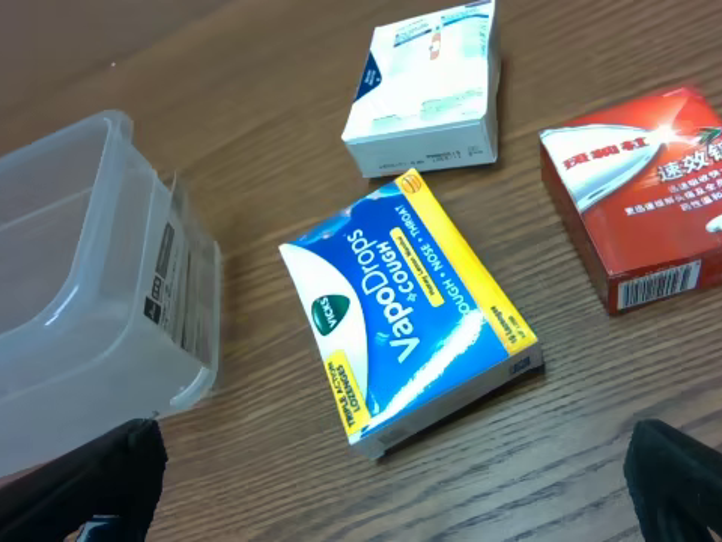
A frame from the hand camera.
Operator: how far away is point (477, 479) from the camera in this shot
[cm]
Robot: Around 18.5 cm.
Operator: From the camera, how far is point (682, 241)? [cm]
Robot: The camera is 17.6 cm from point (682, 241).
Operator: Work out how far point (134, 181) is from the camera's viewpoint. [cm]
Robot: Point (134, 181) sits about 23.3 cm away.
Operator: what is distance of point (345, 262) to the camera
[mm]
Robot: I'd estimate 227 mm.
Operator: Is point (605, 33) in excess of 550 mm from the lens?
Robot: nope
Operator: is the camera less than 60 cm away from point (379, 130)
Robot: yep
